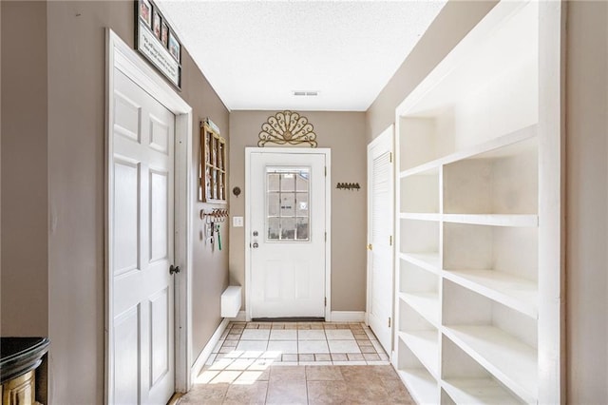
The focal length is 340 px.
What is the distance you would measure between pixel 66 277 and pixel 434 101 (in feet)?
7.23

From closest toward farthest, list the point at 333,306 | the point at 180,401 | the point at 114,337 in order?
1. the point at 114,337
2. the point at 180,401
3. the point at 333,306

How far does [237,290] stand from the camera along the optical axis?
3.66 m

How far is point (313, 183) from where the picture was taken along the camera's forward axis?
3.84m

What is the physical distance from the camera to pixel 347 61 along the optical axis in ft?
8.36

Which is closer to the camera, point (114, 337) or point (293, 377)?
point (114, 337)

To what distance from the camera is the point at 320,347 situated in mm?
3094

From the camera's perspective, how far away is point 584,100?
93cm

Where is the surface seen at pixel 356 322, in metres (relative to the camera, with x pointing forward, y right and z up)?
(3.78, 0.59, -1.34)

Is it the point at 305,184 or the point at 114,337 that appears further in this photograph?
the point at 305,184

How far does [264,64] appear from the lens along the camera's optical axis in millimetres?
2592

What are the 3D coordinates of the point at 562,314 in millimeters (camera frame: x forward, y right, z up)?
(1002, 766, -330)

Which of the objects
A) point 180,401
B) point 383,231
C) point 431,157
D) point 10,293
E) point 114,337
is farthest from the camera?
point 383,231

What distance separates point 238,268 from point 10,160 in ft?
9.65

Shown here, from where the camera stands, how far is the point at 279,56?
96.9 inches

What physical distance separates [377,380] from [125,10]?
272 centimetres

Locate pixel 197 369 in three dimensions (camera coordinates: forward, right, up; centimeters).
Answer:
(253, -80, -124)

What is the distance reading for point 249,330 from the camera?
11.5 feet

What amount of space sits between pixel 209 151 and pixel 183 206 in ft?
2.46

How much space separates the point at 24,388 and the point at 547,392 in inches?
56.6

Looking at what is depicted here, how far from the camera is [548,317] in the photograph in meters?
1.05

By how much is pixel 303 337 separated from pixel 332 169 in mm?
1810

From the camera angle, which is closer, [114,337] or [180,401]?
[114,337]
